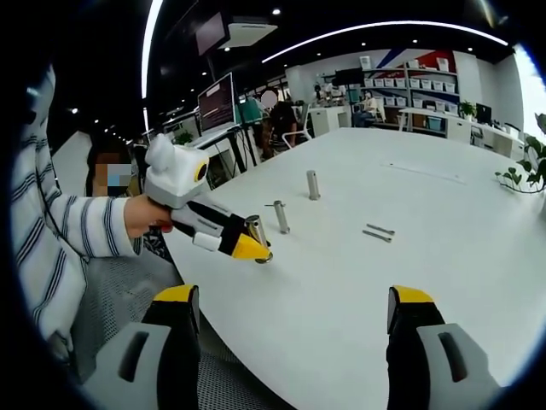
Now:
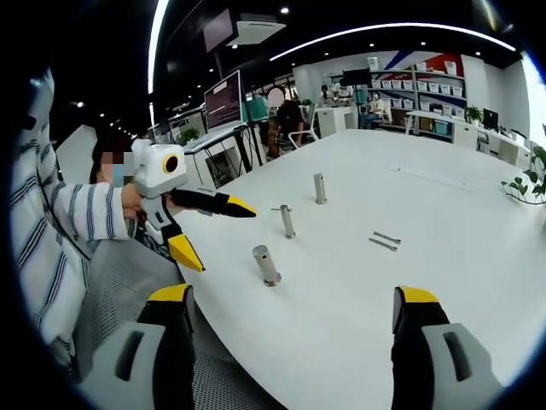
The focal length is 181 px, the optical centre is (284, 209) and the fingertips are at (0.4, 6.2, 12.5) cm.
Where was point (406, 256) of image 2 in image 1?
[400, 247]
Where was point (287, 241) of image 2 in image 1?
[282, 236]
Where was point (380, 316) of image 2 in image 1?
[374, 310]
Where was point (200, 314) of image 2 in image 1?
[200, 314]
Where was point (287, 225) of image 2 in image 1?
[281, 221]
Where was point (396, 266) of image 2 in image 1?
[390, 258]
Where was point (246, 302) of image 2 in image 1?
[244, 299]
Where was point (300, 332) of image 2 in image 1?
[298, 326]
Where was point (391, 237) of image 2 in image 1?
[384, 228]
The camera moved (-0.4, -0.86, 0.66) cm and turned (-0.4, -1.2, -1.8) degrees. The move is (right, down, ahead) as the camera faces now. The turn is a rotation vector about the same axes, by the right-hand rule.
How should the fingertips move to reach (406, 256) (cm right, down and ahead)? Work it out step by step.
Same point in image 1: (400, 247)
Lens distortion: too large to triangulate
Depth by eye ≈ 22.2 cm
Right of the camera ≈ 18.5 cm
Down from the camera ≈ 7.2 cm
Offset = (right, down, depth) - fingertips = (18.5, 7.2, 22.2) - (0.4, 6.2, 12.5) = (18.1, 1.0, 9.7) cm
Would the fingertips close on that exact spot? no
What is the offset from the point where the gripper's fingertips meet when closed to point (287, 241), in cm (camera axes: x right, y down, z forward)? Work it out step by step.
Same point in image 1: (282, 236)
Lens distortion: small
Without the rotation = (282, 236) rotated by (0.4, 1.2, 1.8) degrees = (285, 235)
Parallax in y = 235 - 241 = -6 px, too small to triangulate
Depth by eye ≈ 31.4 cm
Right of the camera = (x - centre x) · depth / focal length = (287 - 284) · 31.4 / 181 = 0.5 cm
Down from the camera = (y - centre y) · depth / focal length = (241 - 209) · 31.4 / 181 = 5.6 cm
Offset = (right, down, depth) - fingertips = (0.5, 5.6, 31.4) - (0.4, 6.2, 12.5) = (0.1, -0.6, 18.9) cm
Would the fingertips close on that exact spot? no
